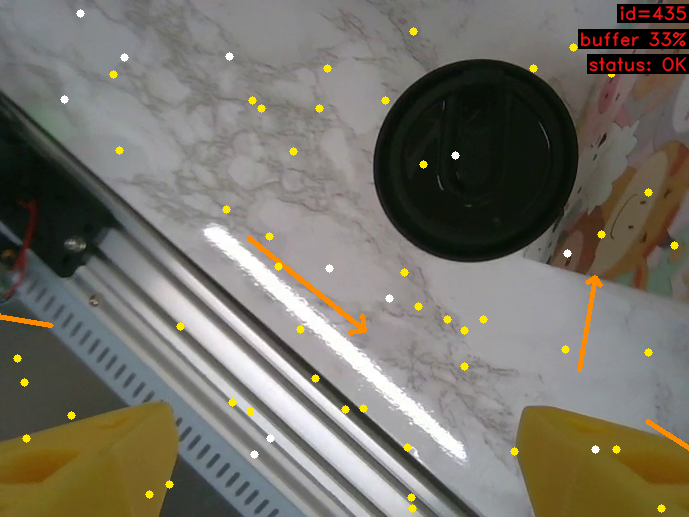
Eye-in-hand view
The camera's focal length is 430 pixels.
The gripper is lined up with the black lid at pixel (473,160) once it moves 5.2 cm to the right and 3.7 cm up.
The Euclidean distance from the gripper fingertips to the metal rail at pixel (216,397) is 28.3 cm.
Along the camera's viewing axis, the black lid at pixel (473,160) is 17.6 cm out.
